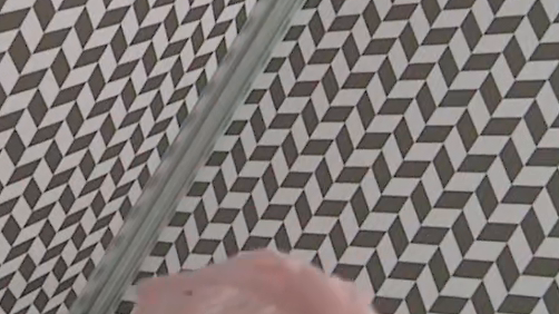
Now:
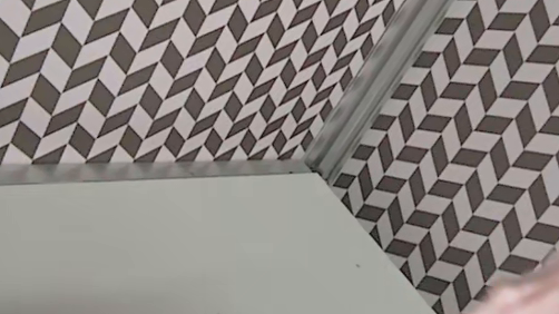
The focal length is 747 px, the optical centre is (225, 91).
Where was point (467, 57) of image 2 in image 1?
[213, 216]
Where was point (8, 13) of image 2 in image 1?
out of view
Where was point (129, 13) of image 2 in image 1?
out of view
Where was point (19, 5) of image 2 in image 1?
out of view
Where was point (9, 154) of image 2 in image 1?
out of view
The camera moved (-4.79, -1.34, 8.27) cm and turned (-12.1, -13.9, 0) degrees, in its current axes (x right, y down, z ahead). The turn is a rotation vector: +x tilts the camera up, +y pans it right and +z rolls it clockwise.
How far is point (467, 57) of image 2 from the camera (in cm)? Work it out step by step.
Match in image 1: (213, 216)
Lens distortion: small, but non-square pixels can throw off triangulation
Depth ≈ 72.8 cm
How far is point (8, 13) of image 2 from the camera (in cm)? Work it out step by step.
Match in image 1: out of view, so can't triangulate
Depth ≈ 46.1 cm
